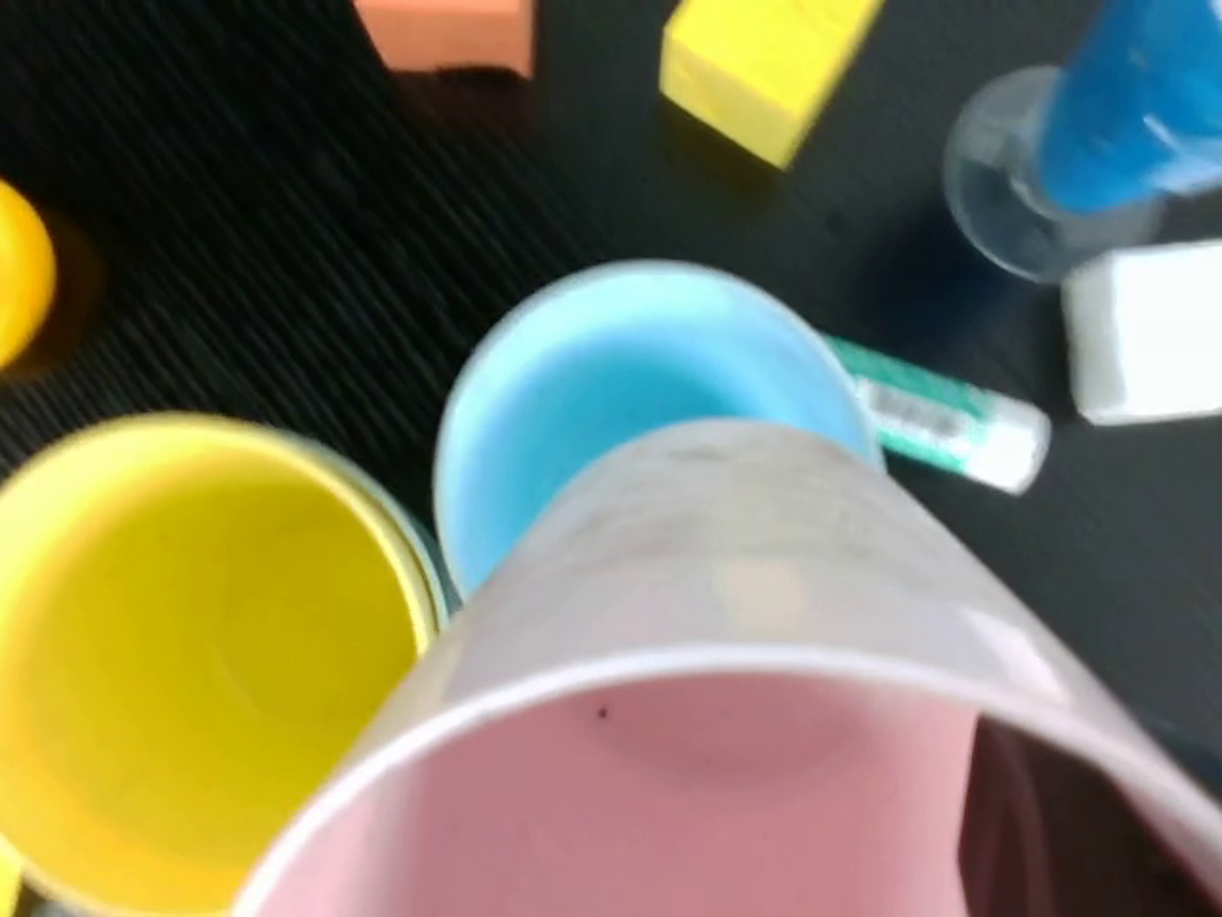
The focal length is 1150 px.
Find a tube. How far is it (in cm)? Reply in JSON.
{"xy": [946, 425], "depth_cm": 27.4}
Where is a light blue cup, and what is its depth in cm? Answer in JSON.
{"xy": [631, 409], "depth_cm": 26.5}
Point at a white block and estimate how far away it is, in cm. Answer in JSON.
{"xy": [1146, 337], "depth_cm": 27.1}
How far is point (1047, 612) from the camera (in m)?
0.277
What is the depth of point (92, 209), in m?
0.283
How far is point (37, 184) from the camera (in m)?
0.283
